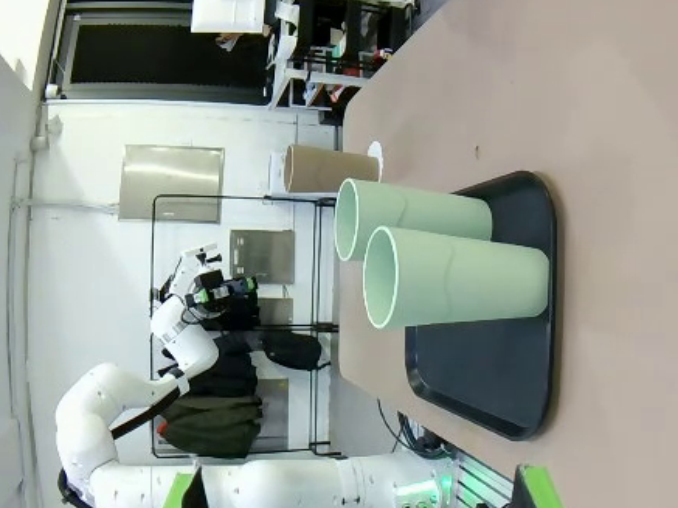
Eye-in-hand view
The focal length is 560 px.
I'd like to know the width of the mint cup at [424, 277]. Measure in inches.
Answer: approximately 2.8 in
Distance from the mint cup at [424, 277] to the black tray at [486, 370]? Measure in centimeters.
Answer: approximately 21.2 cm
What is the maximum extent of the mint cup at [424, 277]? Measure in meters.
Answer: approximately 0.170 m
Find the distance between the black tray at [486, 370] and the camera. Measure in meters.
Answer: approximately 0.613 m
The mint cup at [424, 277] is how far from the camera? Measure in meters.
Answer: approximately 0.444 m
